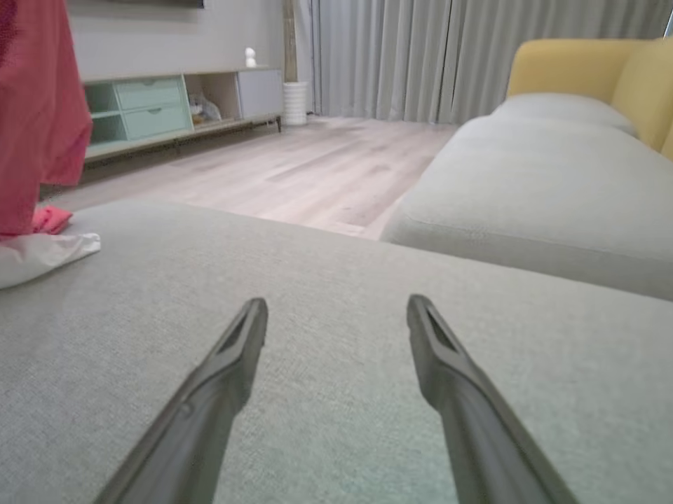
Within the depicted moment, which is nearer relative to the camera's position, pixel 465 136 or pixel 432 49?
pixel 465 136

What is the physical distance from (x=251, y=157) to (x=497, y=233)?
2.047m

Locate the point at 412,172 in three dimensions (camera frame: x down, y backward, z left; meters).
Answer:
(-0.437, -1.958, -0.420)

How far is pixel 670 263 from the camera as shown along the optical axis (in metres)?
0.428

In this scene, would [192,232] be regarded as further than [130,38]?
No

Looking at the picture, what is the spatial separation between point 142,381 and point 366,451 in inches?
5.30

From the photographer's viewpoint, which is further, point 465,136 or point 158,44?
point 158,44

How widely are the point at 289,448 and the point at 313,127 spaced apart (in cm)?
329.5

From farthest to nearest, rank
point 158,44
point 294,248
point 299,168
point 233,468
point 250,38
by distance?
point 250,38, point 158,44, point 299,168, point 294,248, point 233,468

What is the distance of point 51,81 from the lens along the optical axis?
26.0 centimetres

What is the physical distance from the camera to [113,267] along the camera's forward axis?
0.315 meters

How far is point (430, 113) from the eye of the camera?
342.0 centimetres

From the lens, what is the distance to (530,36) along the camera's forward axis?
2.858m

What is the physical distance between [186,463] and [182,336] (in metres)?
0.186

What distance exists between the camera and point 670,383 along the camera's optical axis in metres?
0.189

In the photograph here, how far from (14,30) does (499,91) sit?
138.70 inches

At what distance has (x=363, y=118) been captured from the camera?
3.721m

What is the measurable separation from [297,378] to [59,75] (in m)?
0.301

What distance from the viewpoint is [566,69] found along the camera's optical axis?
7.149 ft

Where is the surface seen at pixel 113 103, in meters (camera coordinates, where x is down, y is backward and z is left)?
(-0.781, -1.842, 1.176)

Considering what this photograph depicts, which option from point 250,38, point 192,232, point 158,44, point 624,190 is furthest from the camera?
point 250,38

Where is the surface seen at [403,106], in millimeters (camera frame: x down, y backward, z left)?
(-1422, -3512, -655)

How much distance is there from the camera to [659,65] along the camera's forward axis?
1365 mm
